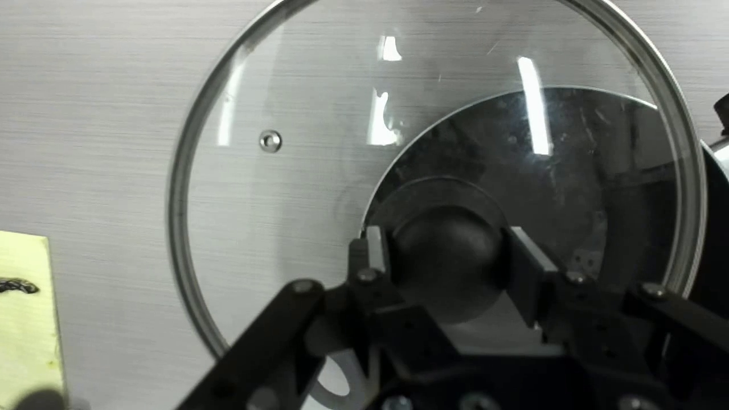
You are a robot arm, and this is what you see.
> i need the depth for the surface at (x=519, y=257)
14.9cm.
> i need the depth for the surface at (x=523, y=289)
14.5cm.
> i need the depth for the surface at (x=430, y=287)
15.2cm.
> i need the depth for the surface at (x=19, y=137)
45.0cm.
> i need the depth for the surface at (x=476, y=231)
15.2cm.
> i need the depth for the surface at (x=203, y=115)
19.4cm.
